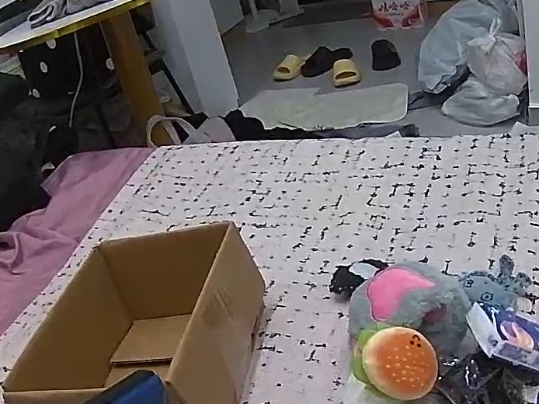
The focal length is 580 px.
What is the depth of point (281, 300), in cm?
55.6
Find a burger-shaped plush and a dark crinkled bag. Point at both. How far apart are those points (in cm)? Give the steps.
Burger-shaped plush: pixel (398, 362), depth: about 38.2 cm
Dark crinkled bag: pixel (481, 385), depth: about 39.1 cm
Gap across the image: about 6.3 cm
Depth gap = 39.1 - 38.2 = 0.9 cm
Distance = sqrt(gap across the image^2 + depth gap^2) = sqrt(6.3^2 + 0.9^2) = 6.4 cm
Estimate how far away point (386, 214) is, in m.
0.646
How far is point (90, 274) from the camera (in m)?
0.512
